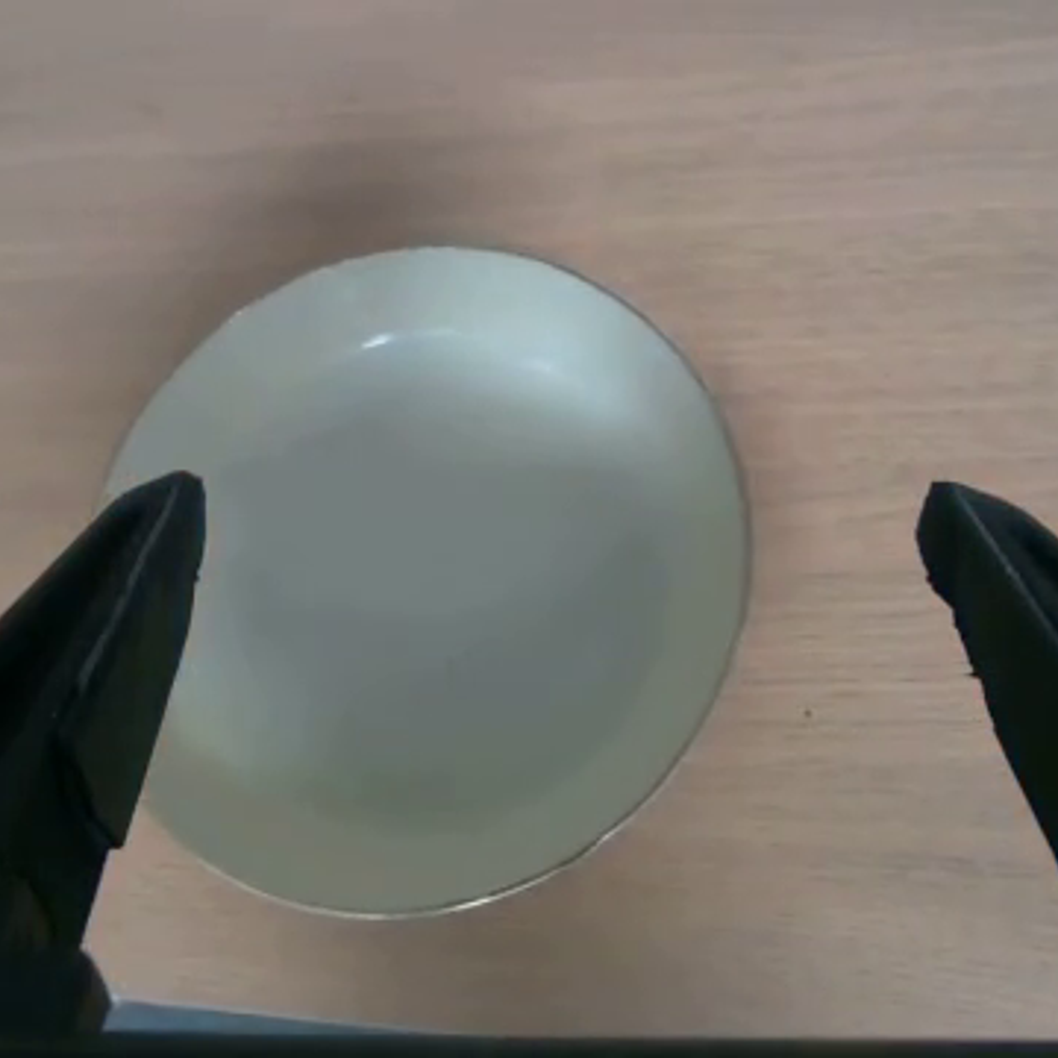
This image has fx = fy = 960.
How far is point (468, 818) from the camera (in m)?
0.19
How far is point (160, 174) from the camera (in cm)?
27.9
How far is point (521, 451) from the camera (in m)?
0.22
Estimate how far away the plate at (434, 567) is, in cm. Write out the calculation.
Actual size ≈ 14.7 cm
Opposite edges: (393, 254), (479, 901)
Apparent size = √((479 − 393)² + (901 − 254)²) = 653 px
Depth = focal length × actual size ÷ apparent size = 960 × 14.7 ÷ 653 = 21.6 cm
